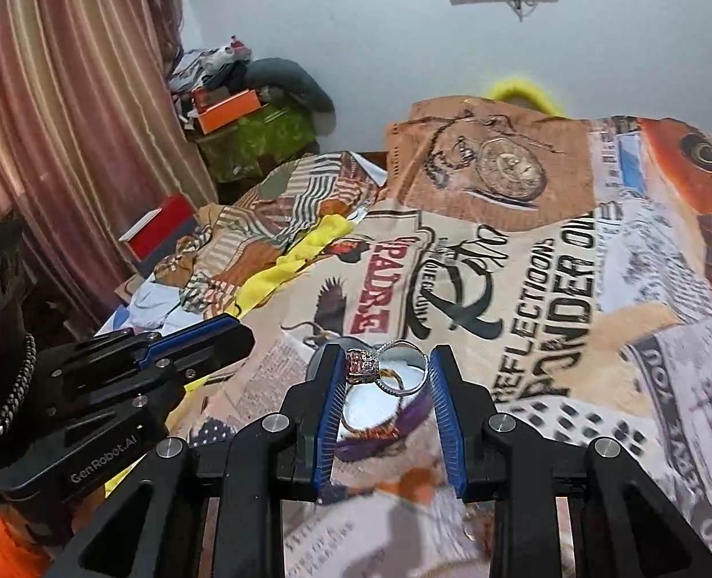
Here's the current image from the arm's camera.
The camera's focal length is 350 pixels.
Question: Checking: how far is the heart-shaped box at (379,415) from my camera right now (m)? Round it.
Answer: The camera is 0.24 m from the heart-shaped box at (379,415).

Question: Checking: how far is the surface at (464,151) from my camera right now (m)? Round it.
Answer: That's 0.55 m.

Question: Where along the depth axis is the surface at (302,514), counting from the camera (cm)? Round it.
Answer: 21 cm.

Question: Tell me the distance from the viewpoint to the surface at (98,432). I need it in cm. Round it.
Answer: 9 cm.

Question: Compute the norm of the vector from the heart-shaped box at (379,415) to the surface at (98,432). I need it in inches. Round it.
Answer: I get 7 in.

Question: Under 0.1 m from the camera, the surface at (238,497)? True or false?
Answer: True.

